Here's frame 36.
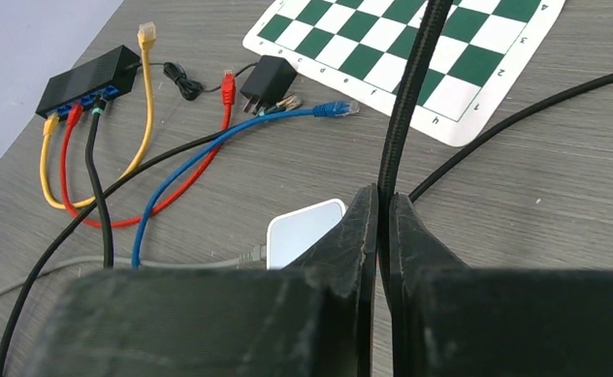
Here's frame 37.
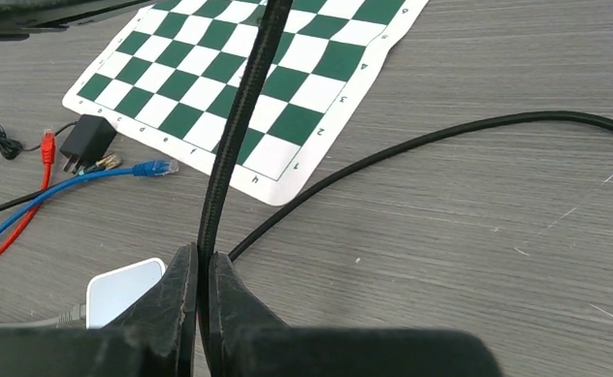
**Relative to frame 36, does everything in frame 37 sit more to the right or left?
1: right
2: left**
2

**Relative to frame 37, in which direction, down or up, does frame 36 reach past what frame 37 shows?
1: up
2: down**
2

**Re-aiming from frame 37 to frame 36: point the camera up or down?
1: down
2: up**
1

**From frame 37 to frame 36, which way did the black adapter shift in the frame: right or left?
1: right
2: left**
1

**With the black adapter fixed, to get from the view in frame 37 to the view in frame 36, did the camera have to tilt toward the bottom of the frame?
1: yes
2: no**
1

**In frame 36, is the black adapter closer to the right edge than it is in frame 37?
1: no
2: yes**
2

